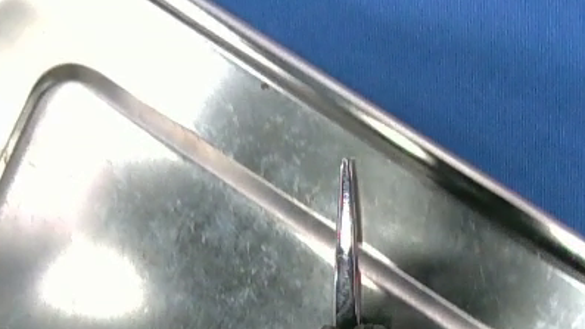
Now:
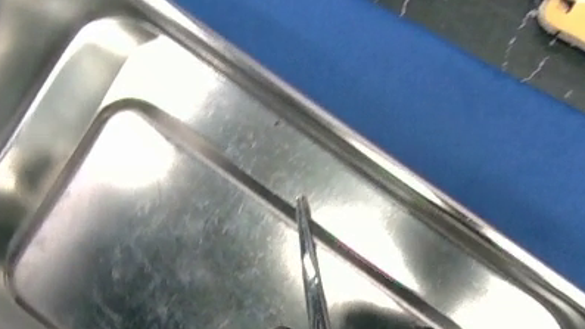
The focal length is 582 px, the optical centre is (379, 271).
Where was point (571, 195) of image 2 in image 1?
out of view
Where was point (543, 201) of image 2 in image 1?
out of view
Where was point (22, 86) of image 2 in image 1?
out of view
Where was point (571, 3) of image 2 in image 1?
out of view
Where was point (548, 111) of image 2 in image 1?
out of view
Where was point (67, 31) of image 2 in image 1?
out of view
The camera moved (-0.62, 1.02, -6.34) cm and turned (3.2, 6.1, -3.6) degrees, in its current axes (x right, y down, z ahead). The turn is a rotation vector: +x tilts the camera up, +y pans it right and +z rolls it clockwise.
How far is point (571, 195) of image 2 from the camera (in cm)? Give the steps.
In image 1: out of view, so can't triangulate
Estimated depth ≈ 20.2 cm
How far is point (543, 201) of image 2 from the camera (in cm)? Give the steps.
In image 1: out of view, so can't triangulate
Estimated depth ≈ 20.3 cm
